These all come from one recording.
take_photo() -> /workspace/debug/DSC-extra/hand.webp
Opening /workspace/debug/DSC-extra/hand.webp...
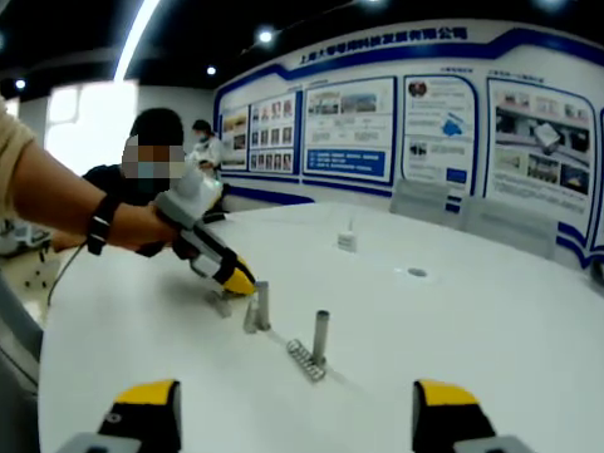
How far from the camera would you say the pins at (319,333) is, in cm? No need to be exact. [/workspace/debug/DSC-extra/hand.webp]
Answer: 22
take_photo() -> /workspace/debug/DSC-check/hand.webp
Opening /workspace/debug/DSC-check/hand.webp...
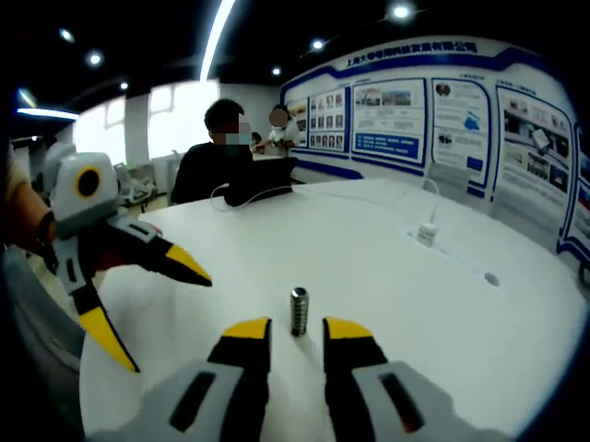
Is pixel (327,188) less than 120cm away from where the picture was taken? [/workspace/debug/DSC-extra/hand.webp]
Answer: No.
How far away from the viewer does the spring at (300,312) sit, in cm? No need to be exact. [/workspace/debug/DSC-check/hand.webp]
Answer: 15
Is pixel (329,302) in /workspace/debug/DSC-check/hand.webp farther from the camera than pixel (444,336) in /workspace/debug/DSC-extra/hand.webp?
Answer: No.
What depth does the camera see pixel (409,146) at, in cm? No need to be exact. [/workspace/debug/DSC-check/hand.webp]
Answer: 180
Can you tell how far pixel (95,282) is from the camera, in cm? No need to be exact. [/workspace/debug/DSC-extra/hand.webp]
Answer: 35
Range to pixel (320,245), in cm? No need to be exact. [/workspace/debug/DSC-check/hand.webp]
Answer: 33
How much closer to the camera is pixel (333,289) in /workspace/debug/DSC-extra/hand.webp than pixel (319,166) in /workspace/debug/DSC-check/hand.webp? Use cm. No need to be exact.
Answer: 304
